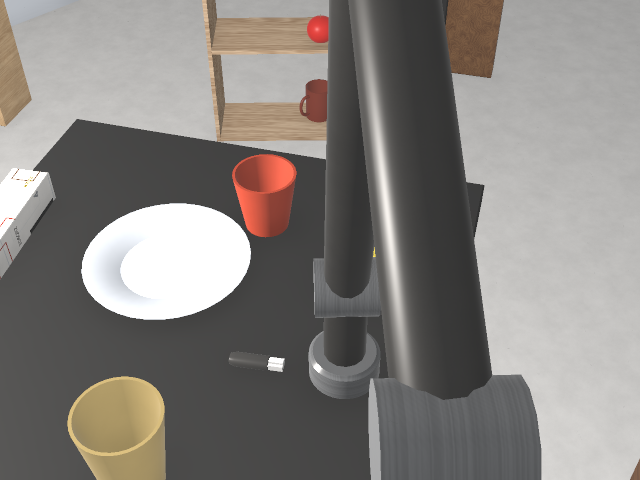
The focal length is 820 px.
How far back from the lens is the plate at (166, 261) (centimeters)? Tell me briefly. The plate at (166, 261) sits 93.2 centimetres from the camera.
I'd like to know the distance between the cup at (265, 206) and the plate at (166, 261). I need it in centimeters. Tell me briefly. Measured in 3D, the distance from the cup at (265, 206) to the plate at (166, 261) is 12.9 centimetres.
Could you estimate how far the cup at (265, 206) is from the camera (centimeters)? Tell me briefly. The range from the camera to the cup at (265, 206) is 92.5 centimetres.
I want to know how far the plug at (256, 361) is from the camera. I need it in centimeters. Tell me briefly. From where the picture was taken, the plug at (256, 361) is about 81.5 centimetres away.
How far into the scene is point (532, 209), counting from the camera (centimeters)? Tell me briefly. In camera coordinates, point (532, 209) has a depth of 227.8 centimetres.
